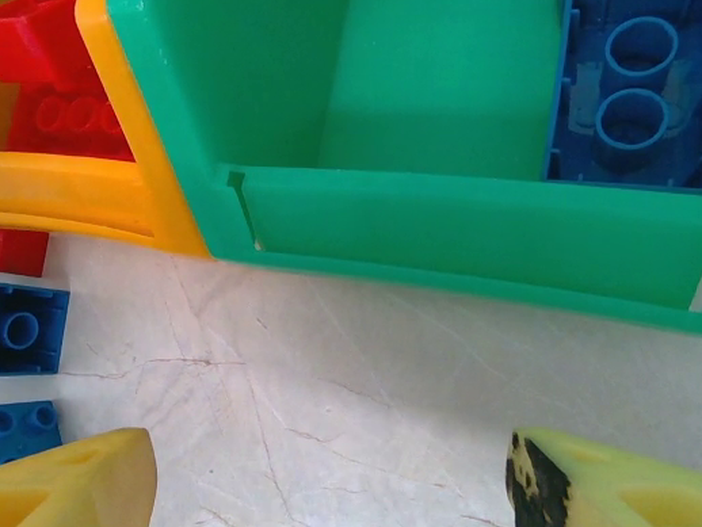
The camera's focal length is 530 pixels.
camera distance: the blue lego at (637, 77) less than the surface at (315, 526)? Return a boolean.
true
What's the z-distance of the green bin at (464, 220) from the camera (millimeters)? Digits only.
102
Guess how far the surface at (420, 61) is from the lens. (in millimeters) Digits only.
154
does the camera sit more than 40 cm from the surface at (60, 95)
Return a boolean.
false
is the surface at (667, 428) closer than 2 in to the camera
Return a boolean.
false
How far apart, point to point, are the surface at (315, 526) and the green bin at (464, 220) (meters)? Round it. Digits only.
0.10
